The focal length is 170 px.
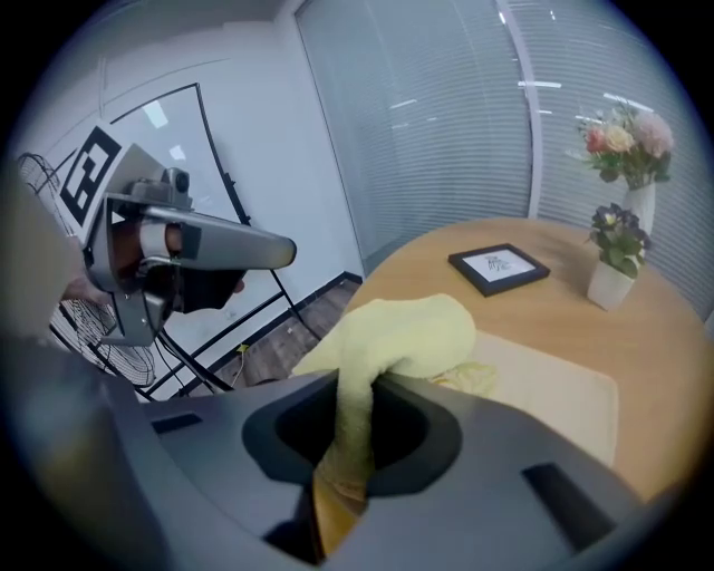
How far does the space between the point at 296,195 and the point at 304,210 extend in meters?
0.12

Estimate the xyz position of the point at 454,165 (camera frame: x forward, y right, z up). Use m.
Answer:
(0.553, 0.395, 0.502)

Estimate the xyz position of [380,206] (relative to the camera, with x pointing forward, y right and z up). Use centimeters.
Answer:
(95.1, 13.1, 48.1)

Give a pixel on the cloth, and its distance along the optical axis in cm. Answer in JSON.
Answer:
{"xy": [401, 331], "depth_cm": 10.2}

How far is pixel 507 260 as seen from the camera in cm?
24.0

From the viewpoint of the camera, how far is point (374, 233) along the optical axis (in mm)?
1121

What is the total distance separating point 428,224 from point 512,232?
0.50 m

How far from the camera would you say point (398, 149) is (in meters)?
0.67

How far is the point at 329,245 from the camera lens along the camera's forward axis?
4.694ft

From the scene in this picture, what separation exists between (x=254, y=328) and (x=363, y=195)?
1.29 metres

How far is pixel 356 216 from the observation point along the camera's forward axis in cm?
114.6

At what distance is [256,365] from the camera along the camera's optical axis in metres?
1.06

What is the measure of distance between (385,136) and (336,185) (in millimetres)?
513

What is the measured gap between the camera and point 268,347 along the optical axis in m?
1.18

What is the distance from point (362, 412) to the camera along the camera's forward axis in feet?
0.27

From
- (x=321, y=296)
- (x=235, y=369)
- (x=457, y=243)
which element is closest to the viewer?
(x=457, y=243)

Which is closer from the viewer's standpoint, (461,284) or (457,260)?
(461,284)

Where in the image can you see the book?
[548,384]

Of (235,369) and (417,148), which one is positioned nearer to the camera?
(417,148)
